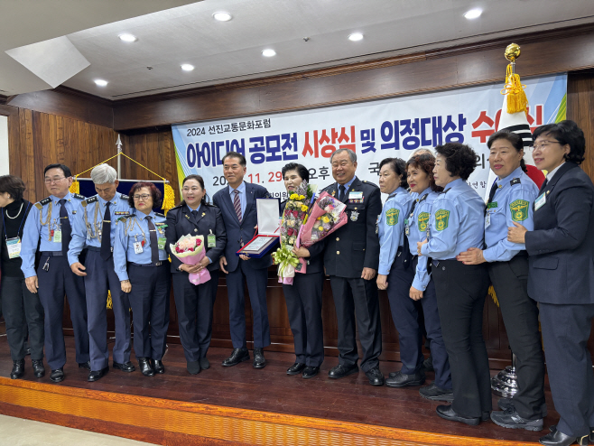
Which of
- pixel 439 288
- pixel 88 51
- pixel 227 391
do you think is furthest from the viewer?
pixel 88 51

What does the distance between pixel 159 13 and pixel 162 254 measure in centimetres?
201

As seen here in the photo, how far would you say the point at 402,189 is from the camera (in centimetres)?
274

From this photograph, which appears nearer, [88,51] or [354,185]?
[354,185]

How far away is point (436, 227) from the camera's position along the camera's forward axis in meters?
2.12

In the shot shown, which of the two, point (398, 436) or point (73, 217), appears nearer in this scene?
point (398, 436)

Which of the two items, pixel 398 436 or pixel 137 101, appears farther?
pixel 137 101

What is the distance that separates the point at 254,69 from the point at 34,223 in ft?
9.57

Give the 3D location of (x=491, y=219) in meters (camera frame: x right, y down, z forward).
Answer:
(0.99, -0.02, 2.10)

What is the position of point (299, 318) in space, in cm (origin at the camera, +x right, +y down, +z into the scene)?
(2, 68, 296)

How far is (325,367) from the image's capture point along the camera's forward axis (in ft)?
10.1

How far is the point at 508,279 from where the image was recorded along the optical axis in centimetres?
204

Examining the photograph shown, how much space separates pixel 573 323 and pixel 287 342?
2242mm

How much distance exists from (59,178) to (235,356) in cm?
191

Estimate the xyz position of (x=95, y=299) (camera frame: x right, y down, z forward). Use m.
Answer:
(-1.51, 0.57, 3.09)

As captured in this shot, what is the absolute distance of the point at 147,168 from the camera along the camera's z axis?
598cm

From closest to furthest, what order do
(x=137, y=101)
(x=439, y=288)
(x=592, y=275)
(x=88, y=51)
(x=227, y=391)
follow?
(x=592, y=275) < (x=439, y=288) < (x=227, y=391) < (x=88, y=51) < (x=137, y=101)

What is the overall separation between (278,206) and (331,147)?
2.01 metres

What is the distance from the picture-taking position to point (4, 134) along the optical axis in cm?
455

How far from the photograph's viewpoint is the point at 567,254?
1.84 meters

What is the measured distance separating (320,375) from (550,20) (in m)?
3.70

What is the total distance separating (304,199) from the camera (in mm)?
2750

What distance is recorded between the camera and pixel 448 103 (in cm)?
439
